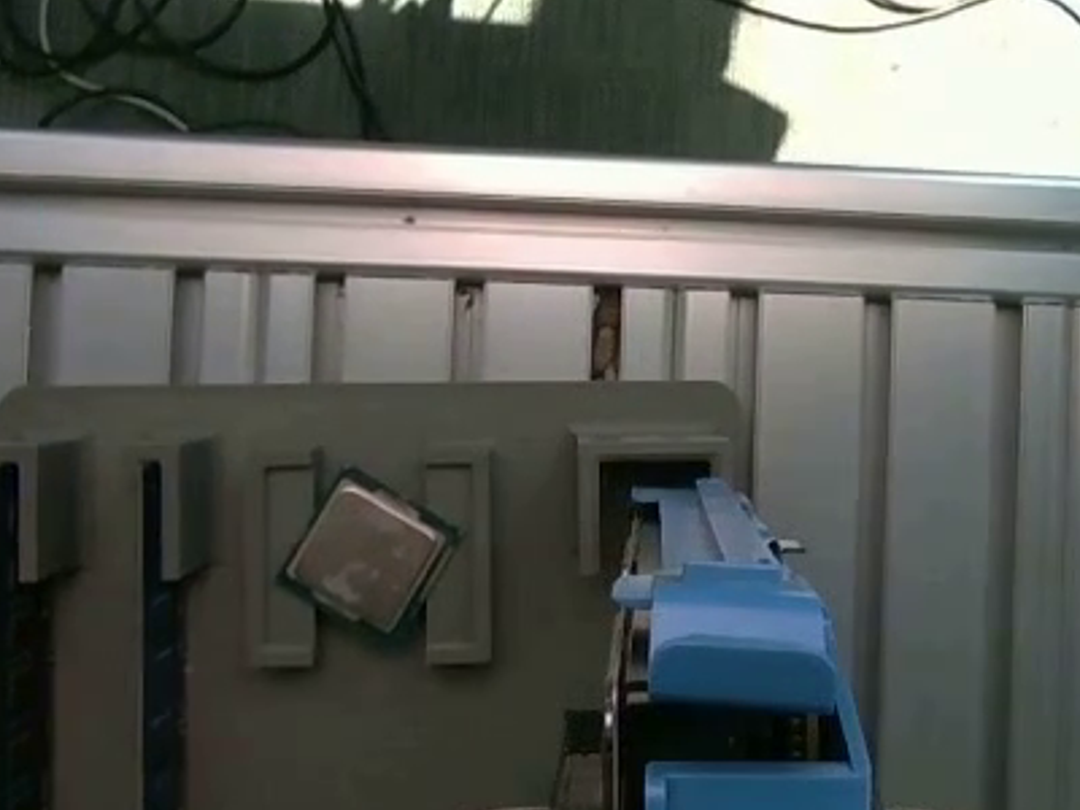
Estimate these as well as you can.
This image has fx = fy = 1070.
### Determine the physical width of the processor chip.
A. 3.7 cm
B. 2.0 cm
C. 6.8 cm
A. 3.7 cm

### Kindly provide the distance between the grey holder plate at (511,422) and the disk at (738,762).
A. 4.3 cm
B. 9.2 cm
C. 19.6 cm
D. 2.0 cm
C. 19.6 cm

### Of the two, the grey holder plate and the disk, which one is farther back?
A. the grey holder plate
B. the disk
A. the grey holder plate

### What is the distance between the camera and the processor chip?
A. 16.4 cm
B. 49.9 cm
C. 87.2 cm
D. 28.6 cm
D. 28.6 cm

